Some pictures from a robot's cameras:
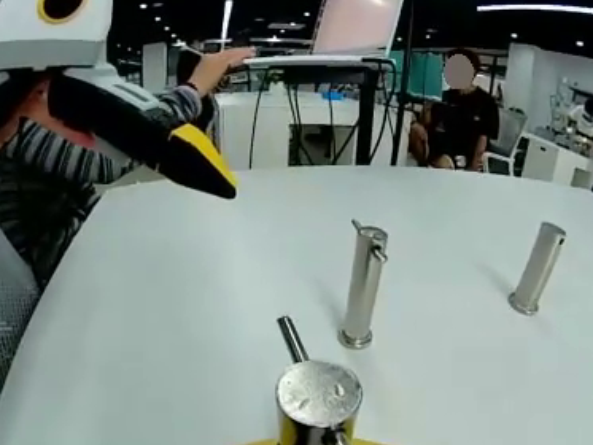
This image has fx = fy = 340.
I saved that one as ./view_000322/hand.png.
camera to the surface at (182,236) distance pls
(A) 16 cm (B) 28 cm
B
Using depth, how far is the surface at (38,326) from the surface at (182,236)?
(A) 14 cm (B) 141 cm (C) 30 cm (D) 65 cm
A
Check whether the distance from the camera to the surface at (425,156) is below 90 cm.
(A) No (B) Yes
A
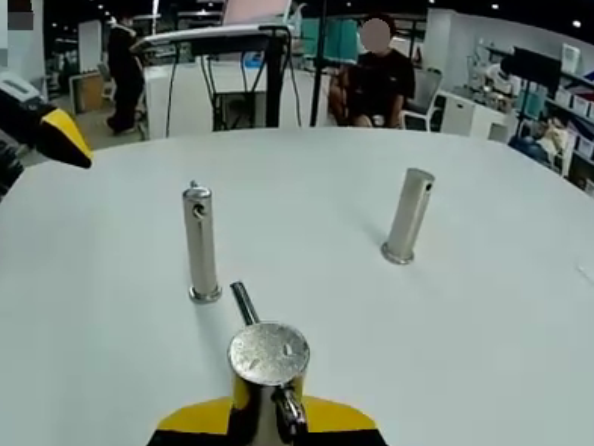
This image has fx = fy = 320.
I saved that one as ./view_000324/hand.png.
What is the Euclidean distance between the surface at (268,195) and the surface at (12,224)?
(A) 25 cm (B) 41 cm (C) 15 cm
A
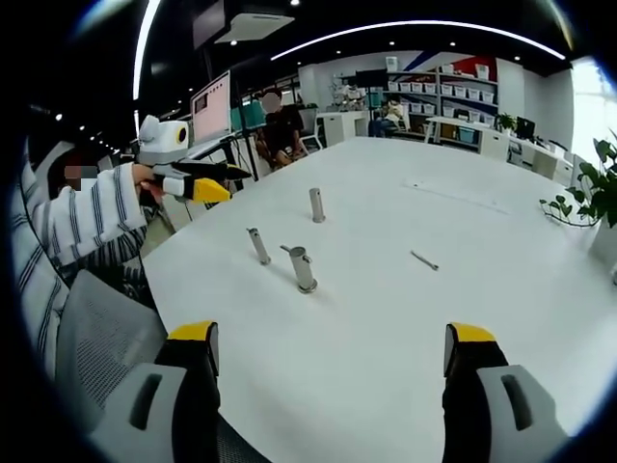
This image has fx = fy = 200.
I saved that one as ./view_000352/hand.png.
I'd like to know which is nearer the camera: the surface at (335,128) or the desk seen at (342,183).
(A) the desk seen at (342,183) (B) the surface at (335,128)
A
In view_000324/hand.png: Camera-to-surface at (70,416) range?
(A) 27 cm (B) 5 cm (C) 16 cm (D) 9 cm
D
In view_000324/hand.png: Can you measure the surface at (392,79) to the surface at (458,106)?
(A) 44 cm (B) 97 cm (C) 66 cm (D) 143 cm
D
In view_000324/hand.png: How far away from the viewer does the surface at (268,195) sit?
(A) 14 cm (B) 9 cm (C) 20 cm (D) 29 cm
D
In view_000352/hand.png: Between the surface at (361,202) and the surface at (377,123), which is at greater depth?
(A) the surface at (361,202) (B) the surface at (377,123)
B
